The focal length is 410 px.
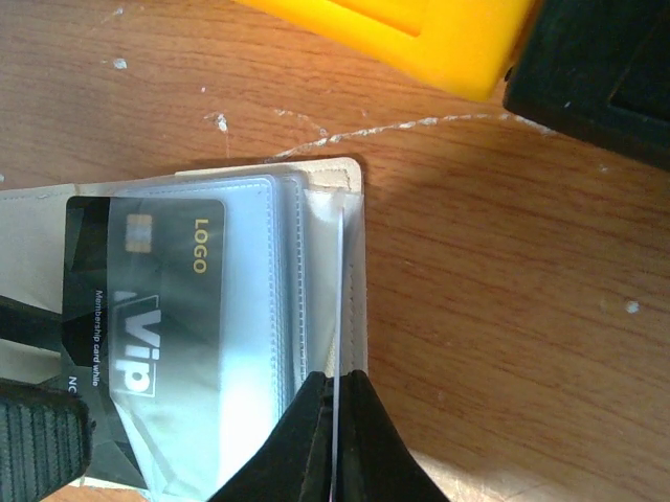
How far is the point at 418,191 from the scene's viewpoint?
10.8 cm

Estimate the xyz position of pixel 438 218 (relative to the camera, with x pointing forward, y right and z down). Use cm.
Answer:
(10.6, 2.7, -0.8)

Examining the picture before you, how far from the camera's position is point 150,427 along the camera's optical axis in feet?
0.39

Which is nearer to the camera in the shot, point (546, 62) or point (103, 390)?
point (546, 62)

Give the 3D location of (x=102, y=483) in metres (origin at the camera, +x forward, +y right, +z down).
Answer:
(0.128, -0.073, 0.074)

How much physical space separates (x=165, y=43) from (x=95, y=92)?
0.111 ft

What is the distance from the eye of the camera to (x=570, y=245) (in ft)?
0.31

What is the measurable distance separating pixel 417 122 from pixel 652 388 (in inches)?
3.26

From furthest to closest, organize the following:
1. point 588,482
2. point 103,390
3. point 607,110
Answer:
point 103,390
point 588,482
point 607,110

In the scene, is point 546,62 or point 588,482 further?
point 588,482

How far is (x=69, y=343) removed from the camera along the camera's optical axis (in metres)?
0.12

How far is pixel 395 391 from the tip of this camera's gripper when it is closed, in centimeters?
2.1

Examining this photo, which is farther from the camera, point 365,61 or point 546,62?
point 365,61

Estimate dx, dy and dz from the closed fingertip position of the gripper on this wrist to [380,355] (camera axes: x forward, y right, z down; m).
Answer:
(0.016, 0.011, -0.004)

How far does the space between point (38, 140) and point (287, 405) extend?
0.458 ft

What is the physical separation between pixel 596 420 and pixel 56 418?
11.5 centimetres

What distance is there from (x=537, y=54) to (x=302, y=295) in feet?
0.25

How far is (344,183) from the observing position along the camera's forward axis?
4.43 inches

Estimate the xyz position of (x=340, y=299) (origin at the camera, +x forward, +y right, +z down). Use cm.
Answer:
(11.0, 0.2, 1.4)

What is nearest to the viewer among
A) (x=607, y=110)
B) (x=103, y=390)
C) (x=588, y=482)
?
(x=607, y=110)

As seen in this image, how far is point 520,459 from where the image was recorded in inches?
3.92

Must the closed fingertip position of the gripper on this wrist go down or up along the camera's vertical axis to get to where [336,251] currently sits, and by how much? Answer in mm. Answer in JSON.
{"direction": "up", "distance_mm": 32}

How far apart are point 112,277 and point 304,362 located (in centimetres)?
6.3

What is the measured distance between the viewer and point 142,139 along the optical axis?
5.45 inches

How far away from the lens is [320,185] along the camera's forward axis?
11.4 centimetres

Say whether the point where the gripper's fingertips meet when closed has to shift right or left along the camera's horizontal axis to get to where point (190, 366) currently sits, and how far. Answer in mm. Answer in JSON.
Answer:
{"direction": "left", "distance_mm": 42}

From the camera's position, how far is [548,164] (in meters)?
0.10
